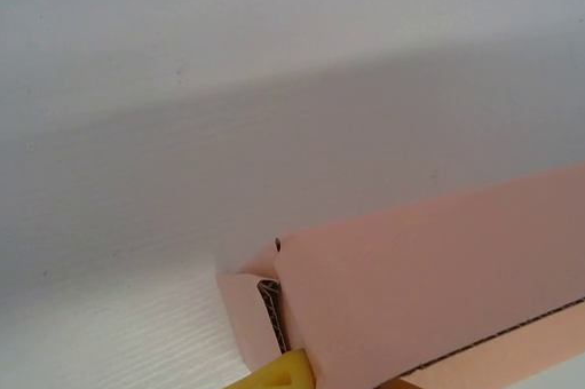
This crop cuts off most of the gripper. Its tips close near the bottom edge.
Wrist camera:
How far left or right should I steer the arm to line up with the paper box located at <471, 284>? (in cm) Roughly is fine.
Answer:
In the left-right direction, the paper box located at <471, 284> is displaced from the claw by 3 centimeters to the right.
